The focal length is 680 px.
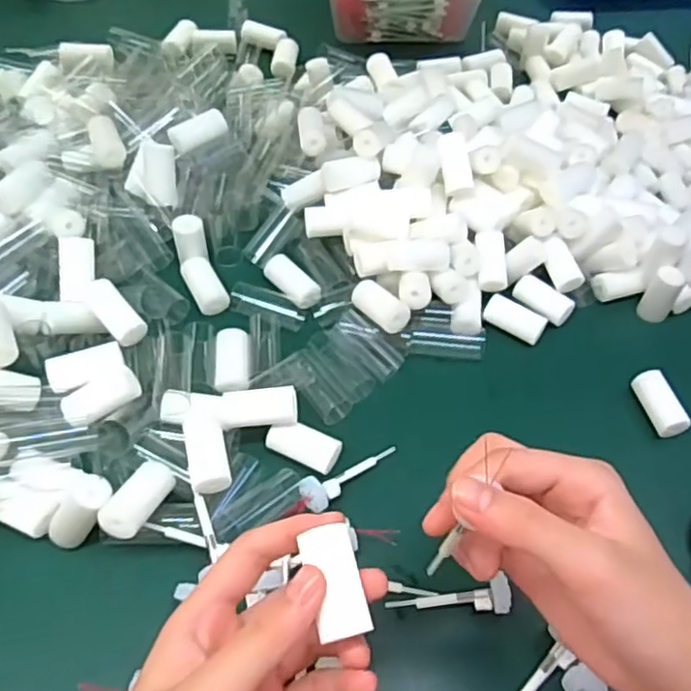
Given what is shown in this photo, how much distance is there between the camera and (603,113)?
60.7 centimetres

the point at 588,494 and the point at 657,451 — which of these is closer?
the point at 588,494

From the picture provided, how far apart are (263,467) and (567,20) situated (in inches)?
23.28

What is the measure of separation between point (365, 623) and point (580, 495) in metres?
0.099

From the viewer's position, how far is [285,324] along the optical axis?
1.500 feet

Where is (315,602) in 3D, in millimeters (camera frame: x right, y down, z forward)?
(-10, 92, 238)

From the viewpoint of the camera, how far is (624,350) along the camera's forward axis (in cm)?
46.5

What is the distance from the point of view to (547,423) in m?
0.426

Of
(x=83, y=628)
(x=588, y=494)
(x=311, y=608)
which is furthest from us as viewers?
(x=83, y=628)

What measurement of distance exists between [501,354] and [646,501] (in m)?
0.131

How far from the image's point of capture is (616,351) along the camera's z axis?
0.464 metres

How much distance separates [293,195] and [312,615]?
340 millimetres

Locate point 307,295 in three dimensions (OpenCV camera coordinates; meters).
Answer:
(-0.025, -0.034, 0.468)

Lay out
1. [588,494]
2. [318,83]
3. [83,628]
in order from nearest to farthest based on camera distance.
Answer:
[588,494] → [83,628] → [318,83]

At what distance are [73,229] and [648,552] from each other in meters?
0.387

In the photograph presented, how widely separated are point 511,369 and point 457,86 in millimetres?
323

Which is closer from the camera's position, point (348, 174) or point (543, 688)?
point (543, 688)

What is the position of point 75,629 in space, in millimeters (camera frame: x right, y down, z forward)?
(-138, 146, 351)

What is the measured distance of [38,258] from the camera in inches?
18.68

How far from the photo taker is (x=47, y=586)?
0.361m

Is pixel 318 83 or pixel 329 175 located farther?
pixel 318 83

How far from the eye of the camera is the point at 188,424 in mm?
376

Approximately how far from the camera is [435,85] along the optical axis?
1.986 feet
